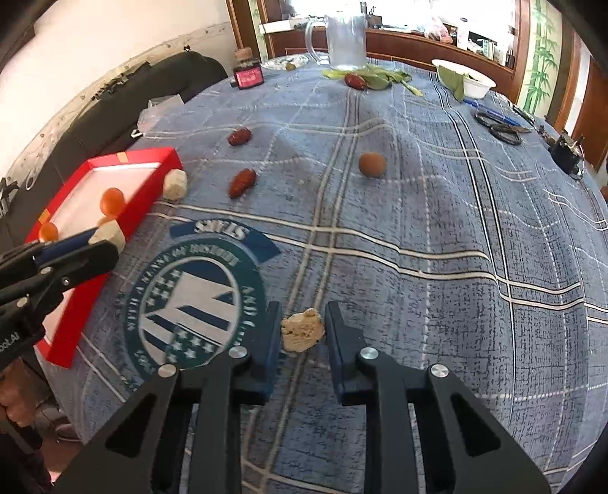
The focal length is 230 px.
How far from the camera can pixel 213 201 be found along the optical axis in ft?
0.652

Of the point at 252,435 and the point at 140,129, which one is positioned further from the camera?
the point at 140,129

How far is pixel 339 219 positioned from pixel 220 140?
20.0cm

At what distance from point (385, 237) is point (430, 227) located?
3.7cm

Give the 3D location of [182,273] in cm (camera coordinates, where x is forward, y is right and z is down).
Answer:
(15.9, -8.8, 1.7)

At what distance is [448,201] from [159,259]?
233 mm

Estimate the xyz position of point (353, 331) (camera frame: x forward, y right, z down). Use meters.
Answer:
(0.093, 0.022, 0.033)

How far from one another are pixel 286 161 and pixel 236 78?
331 millimetres

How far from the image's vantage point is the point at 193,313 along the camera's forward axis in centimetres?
14.0

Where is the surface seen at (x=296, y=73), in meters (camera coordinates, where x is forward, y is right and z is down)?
(0.405, -0.009, -0.389)

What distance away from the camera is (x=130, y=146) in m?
0.790

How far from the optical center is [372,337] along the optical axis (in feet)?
0.396

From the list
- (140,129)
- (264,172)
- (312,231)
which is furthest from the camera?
(140,129)

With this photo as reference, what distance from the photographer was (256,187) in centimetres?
20.1

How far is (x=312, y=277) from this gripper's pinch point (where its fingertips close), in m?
0.028

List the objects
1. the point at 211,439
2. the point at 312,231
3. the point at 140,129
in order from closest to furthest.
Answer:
the point at 211,439 < the point at 312,231 < the point at 140,129

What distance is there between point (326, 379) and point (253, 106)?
36.9 cm

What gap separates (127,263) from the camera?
0.171 metres

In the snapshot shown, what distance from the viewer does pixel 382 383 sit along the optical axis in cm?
6.1

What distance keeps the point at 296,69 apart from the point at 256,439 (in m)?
0.625

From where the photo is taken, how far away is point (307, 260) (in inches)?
6.06

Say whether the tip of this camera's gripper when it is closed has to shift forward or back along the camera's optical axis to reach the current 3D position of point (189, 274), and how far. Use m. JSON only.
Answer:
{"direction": "forward", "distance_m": 0.029}

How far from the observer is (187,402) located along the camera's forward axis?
61mm

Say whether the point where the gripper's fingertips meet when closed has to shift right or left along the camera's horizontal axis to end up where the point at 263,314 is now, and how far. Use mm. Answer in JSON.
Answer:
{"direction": "left", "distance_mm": 24}

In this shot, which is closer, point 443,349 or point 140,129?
point 443,349

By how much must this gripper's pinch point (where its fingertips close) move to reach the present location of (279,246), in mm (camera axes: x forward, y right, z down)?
(34, -16, -40)
